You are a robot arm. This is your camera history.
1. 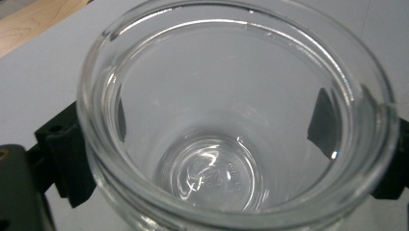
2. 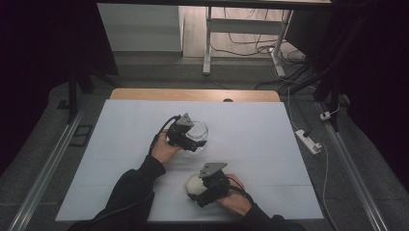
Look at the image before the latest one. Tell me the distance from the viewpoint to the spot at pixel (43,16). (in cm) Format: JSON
{"result_cm": 25.9}
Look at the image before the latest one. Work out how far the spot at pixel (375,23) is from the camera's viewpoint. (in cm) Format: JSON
{"result_cm": 24.2}
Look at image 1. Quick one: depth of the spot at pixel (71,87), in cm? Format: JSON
{"result_cm": 18.3}
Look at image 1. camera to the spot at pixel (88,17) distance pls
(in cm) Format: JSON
{"result_cm": 23.6}
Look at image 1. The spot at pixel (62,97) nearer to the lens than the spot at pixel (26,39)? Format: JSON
{"result": true}
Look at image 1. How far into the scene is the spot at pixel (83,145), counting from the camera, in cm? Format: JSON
{"result_cm": 6.9}
